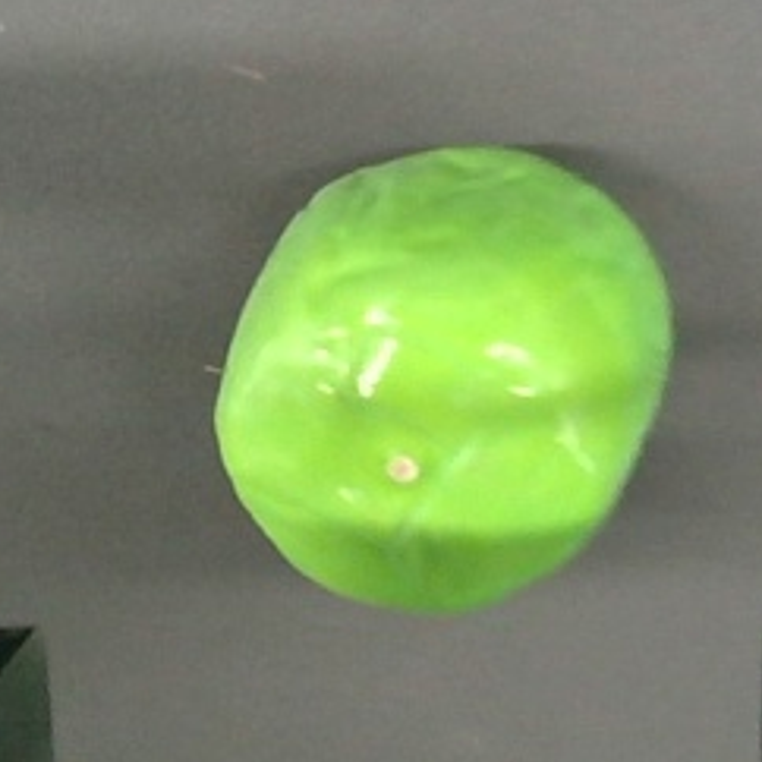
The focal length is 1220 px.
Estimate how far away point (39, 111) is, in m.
0.234
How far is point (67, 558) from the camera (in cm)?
26.3
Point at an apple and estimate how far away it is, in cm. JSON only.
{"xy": [448, 376], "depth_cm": 16.9}
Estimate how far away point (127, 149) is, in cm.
23.5
